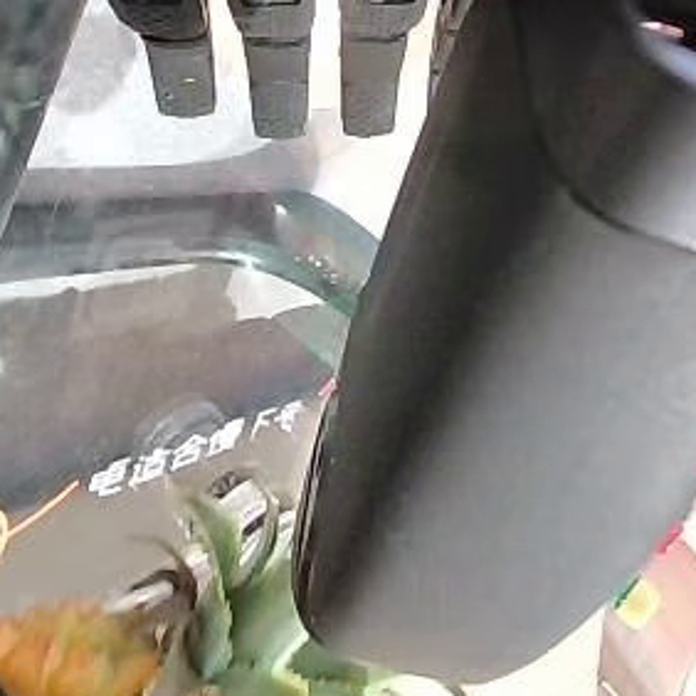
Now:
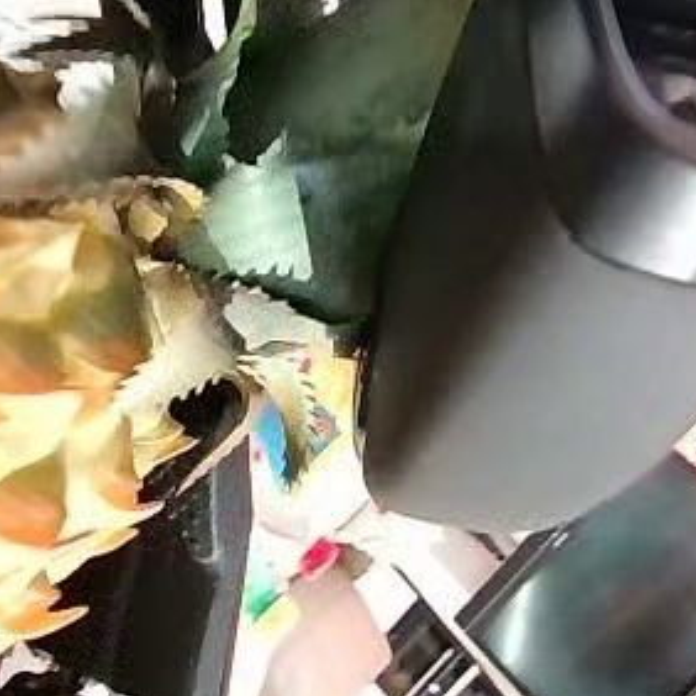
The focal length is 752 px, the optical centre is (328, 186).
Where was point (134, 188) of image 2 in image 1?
moved
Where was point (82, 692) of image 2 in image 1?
out of view
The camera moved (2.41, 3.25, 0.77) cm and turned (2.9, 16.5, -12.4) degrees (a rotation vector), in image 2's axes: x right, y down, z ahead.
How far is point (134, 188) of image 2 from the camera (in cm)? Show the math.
Match in image 1: it moved, so can't triangulate
Depth ≈ 8.7 cm
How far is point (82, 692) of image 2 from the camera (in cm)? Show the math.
Match in image 1: out of view, so can't triangulate
Depth ≈ 12.8 cm
